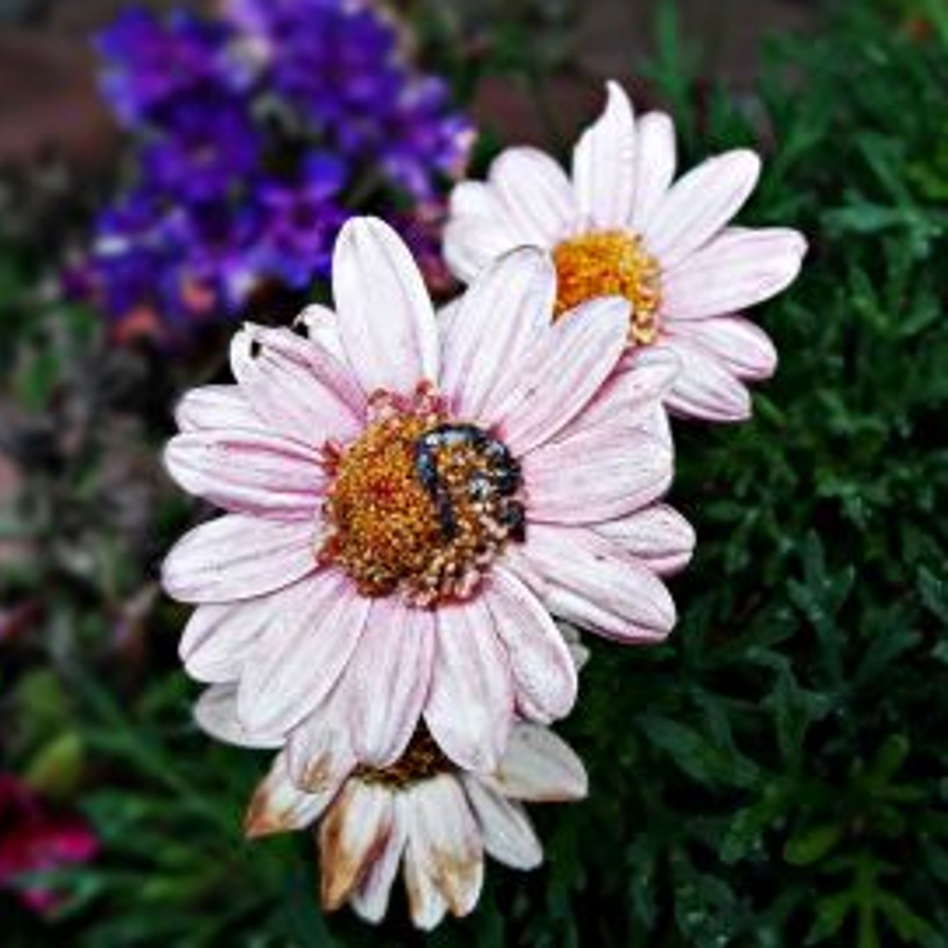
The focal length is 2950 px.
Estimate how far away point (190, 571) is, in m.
0.28
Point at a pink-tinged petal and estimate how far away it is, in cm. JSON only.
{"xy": [383, 309], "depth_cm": 28.6}
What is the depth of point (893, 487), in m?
0.34
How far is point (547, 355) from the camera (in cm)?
28.2
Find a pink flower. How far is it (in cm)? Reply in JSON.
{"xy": [421, 508], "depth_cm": 27.9}
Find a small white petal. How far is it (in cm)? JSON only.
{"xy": [239, 557], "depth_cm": 28.2}
